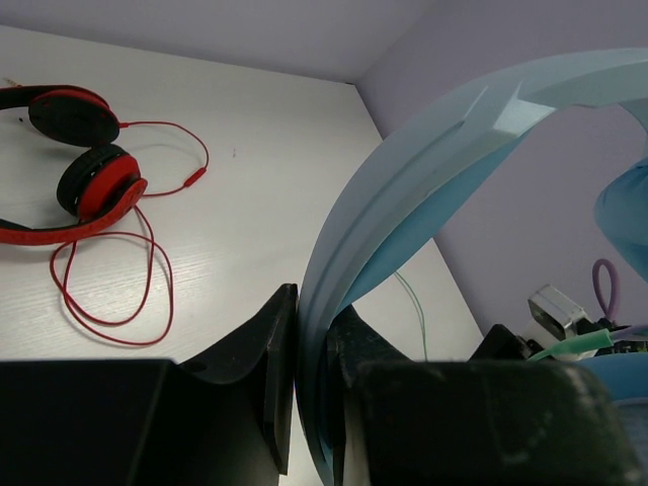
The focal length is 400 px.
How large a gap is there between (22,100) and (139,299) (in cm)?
24.3

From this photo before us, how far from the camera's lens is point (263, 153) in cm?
67.9

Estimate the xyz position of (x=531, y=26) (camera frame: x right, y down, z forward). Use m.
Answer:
(0.378, -0.410, 0.725)

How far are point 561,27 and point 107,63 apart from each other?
75.0 centimetres

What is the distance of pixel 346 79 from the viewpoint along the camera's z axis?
0.956m

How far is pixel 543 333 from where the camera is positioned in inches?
14.27

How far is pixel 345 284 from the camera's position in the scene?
0.095m

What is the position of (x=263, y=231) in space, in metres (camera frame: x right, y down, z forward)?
(-0.097, -0.027, 0.608)

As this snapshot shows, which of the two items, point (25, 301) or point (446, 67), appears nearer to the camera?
point (25, 301)

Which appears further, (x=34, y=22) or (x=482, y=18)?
(x=482, y=18)

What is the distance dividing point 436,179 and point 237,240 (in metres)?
0.508

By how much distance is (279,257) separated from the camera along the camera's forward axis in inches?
23.93

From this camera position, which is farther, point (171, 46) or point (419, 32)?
point (419, 32)

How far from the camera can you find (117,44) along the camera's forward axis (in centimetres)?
58.3

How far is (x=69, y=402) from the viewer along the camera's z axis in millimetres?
32

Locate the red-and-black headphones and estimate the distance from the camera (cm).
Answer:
(86, 168), 39.1 cm

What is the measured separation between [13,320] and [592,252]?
2.872ft

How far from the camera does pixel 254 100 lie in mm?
721
